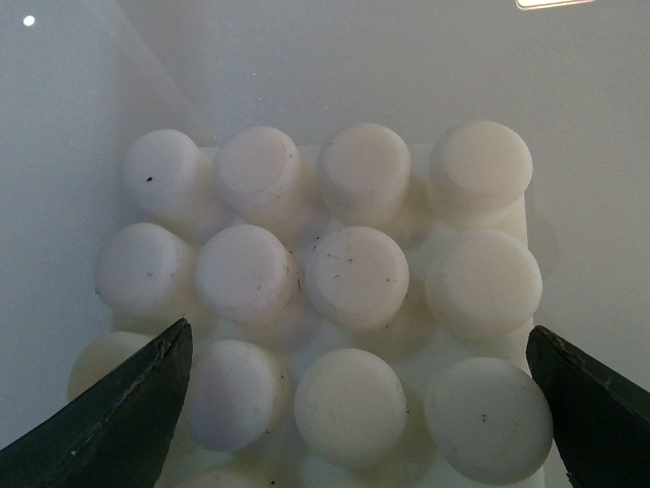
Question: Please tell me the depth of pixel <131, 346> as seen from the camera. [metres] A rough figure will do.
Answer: 0.10 metres.

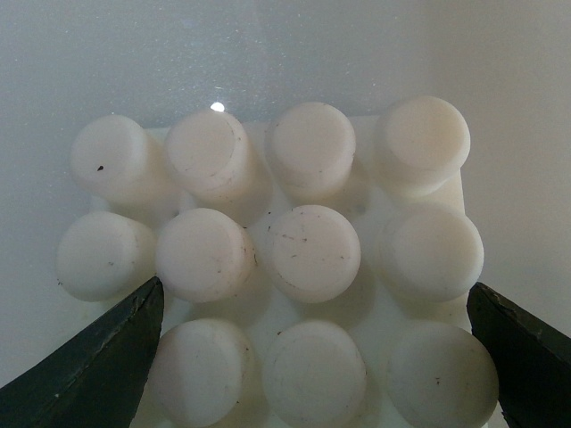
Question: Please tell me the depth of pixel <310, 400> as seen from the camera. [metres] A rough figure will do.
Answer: 0.08 metres.

